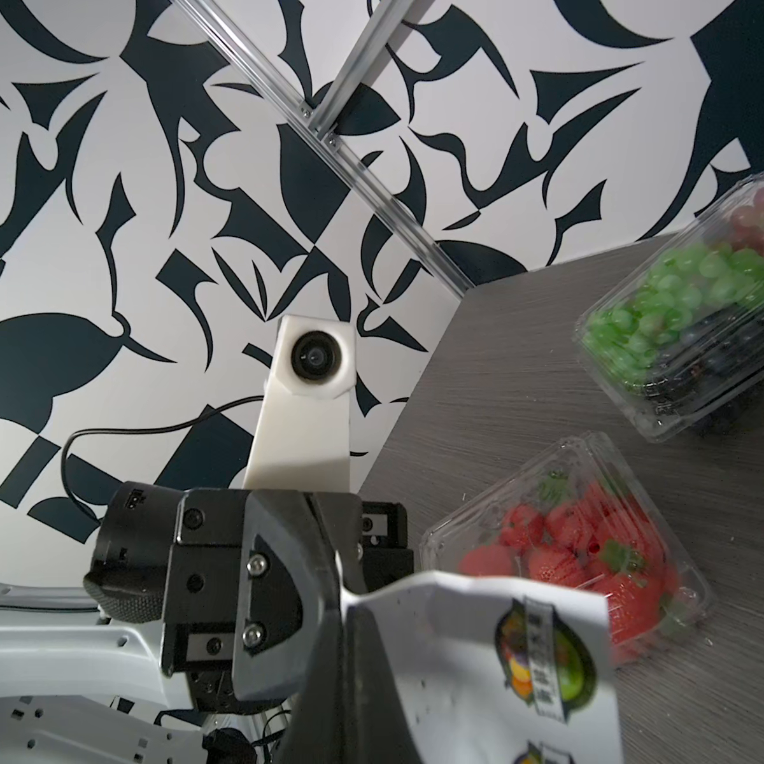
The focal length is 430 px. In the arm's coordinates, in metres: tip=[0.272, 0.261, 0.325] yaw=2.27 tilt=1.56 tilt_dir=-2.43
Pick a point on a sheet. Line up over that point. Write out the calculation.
Sheet: at (502, 666)
Where the gripper would land: below the image
Error right in the image ≈ 0.026 m
Error up in the image ≈ -0.014 m, after correcting for the viewing angle (in raw pixels, the point is above the landing spot)
Image right, in the arm's axes = (cos(yaw), sin(yaw)) = (cos(2.27), sin(2.27)) = (-0.644, 0.765)
Image up, in the arm's axes = (-sin(yaw), cos(yaw)) = (-0.765, -0.644)
Move = error right * image right + error up * image up = 0.026 * (-0.644, 0.765) + (-0.014) * (-0.765, -0.644) = (-0.006, 0.029) m
Target = tip + move = (0.272, 0.261) + (-0.006, 0.029) = (0.266, 0.290) m
Length of the move = sqrt((-0.006)^2 + 0.029^2) = 0.030 m
Already lined up (within 0.02 m)? 0.030 >= 0.02, so no
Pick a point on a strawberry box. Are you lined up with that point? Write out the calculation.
Strawberry box: at (575, 555)
Where the gripper would land: below the image
Error right in the image ≈ -0.014 m
Error up in the image ≈ 0.174 m
Image right, in the arm's axes = (cos(yaw), sin(yaw)) = (cos(2.27), sin(2.27)) = (-0.644, 0.765)
Image up, in the arm's axes = (-sin(yaw), cos(yaw)) = (-0.765, -0.644)
Move = error right * image right + error up * image up = -0.014 * (-0.644, 0.765) + 0.174 * (-0.765, -0.644) = (-0.124, -0.123) m
Target = tip + move = (0.272, 0.261) + (-0.124, -0.123) = (0.148, 0.138) m
Length of the move = sqrt((-0.124)^2 + (-0.123)^2) = 0.175 m
Lined up (within 0.02 m)? 0.175 >= 0.02, so no
